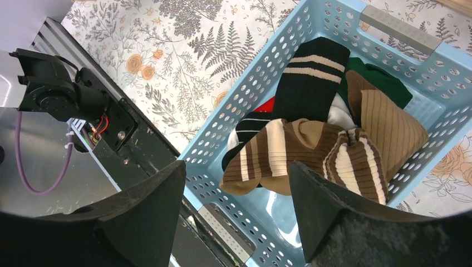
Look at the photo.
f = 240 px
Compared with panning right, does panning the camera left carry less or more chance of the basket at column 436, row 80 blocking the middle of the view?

less

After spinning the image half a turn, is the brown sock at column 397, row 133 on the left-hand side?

yes

